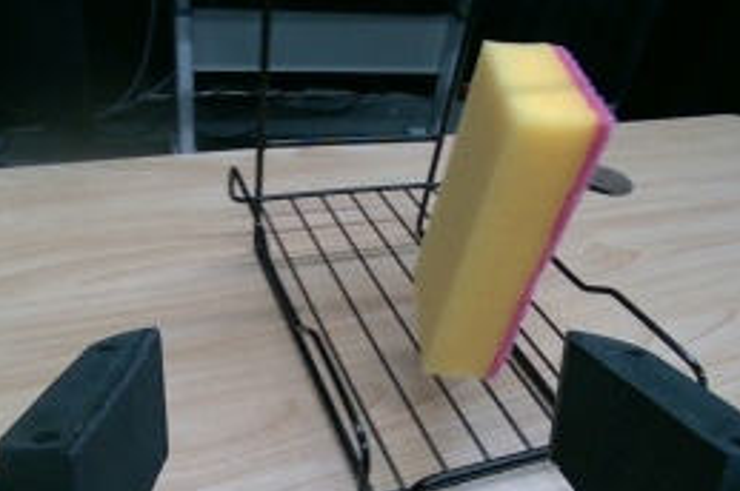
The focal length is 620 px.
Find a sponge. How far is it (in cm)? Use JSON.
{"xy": [538, 121], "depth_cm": 17.9}
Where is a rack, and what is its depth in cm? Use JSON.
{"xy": [435, 432], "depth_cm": 27.2}
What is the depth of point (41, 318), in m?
0.300
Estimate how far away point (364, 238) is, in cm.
37.5
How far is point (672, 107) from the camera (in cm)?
127.3
